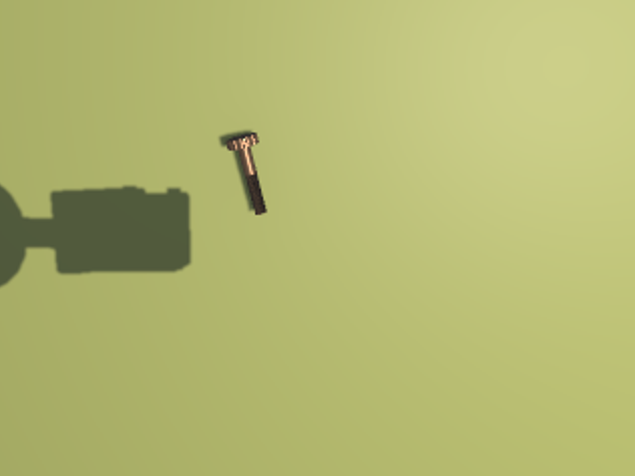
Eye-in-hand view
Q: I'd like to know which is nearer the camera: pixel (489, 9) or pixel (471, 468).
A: Pixel (489, 9)
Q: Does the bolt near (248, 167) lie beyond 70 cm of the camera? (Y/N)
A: N
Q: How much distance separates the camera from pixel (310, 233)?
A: Approximately 39 cm
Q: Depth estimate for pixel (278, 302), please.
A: Approximately 40 cm
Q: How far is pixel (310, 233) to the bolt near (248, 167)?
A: Approximately 5 cm
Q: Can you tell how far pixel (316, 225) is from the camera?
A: Approximately 39 cm
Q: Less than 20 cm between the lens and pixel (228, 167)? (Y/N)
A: N
